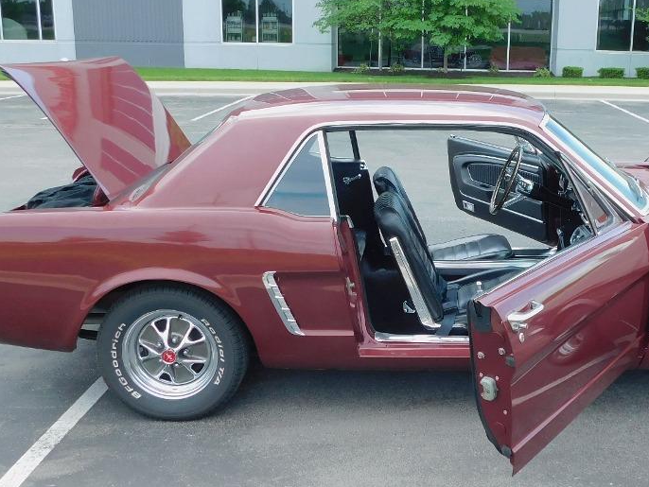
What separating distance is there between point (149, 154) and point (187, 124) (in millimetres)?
10895

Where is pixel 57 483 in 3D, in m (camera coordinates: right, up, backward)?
(-1.14, -1.03, -3.81)

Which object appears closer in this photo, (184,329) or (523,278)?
(523,278)

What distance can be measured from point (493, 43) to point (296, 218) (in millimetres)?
26928

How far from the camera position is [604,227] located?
3855 mm

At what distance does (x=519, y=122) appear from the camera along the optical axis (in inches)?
155

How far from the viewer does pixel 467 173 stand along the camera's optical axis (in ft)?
20.8

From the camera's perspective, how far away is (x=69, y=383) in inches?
192

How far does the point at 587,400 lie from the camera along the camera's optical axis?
325 centimetres

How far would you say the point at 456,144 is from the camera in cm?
646

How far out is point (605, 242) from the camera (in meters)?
3.33

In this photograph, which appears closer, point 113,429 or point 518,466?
point 518,466

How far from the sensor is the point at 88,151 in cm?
463

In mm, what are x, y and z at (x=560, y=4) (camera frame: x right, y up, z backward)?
(8180, 8316, -28529)

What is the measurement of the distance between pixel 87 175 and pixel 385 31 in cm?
2290

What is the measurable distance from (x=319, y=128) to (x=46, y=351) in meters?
2.39

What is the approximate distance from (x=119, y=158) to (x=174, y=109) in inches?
565

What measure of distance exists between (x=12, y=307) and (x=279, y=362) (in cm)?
130

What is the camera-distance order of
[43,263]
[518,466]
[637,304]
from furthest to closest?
[43,263] → [637,304] → [518,466]

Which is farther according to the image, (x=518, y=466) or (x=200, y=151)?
(x=200, y=151)

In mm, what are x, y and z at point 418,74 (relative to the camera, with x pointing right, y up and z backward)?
(3273, 5873, -29066)

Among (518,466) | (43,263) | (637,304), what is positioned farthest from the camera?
(43,263)

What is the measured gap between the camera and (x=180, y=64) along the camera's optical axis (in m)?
30.5
